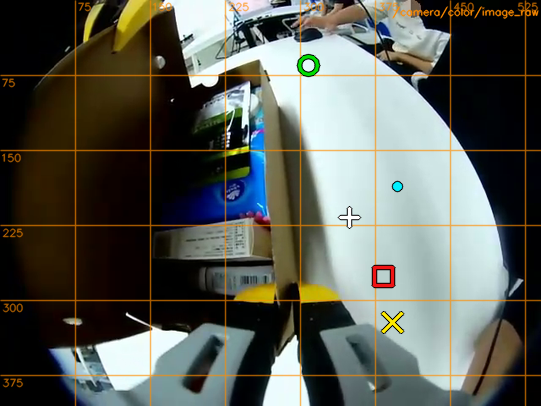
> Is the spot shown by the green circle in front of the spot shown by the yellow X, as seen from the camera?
no
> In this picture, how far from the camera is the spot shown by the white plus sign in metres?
0.172 m from the camera.
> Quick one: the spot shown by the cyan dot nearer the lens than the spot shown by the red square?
no
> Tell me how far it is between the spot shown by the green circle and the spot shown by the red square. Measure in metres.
They're about 0.402 m apart.
